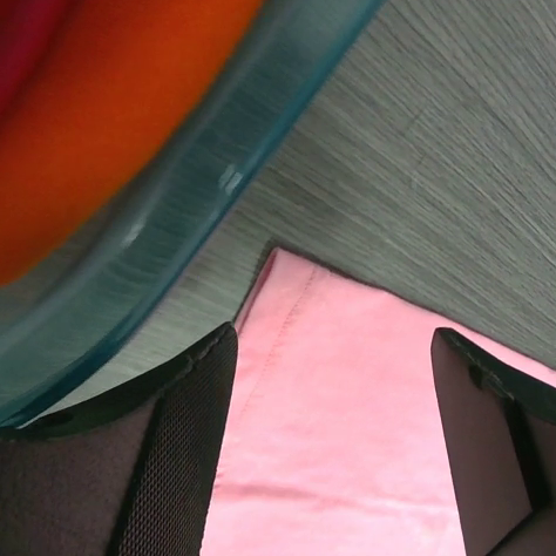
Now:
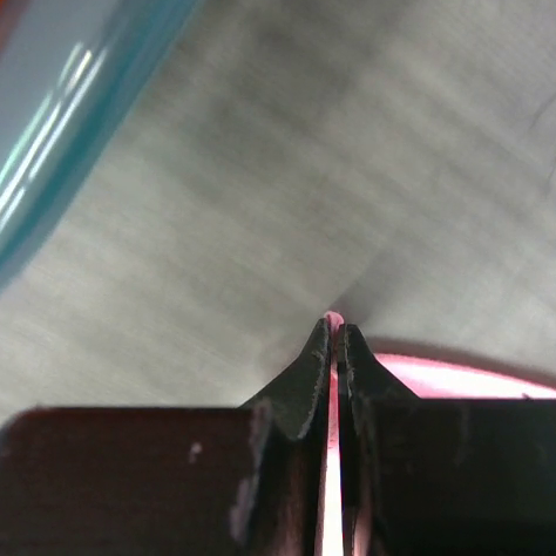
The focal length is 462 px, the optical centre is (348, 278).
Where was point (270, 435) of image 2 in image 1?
on the gripper
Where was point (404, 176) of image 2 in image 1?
[309, 182]
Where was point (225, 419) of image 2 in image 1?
on the gripper
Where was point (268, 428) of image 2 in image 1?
on the gripper
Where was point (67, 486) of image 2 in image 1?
on the gripper
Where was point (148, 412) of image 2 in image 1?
on the gripper
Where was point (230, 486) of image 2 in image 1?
on the gripper
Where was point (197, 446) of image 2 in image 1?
on the gripper
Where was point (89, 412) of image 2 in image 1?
on the gripper
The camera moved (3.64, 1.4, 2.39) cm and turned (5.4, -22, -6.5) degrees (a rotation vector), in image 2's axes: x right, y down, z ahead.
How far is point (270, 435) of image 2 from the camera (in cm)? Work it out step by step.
Match in image 1: it moves with the camera, so can't triangulate
Depth ≈ 3.8 cm
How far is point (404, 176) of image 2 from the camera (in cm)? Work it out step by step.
Match in image 1: (309, 182)
Lens distortion: small
Without the rotation = (309, 182) rotated by (-5.4, 22, 6.5) degrees = (499, 230)
Shift in x = 499 − 404 = 95 px
Pixels from centre = 499 − 348 = 151 px
Depth = (focal length × move right − pixels from centre × move ahead) / shift = (462 × 3.64 − 151 × 2.39) / 95 = (1681.68 − 360.89) / 95 = 1320.79 / 95 = 13.9 cm
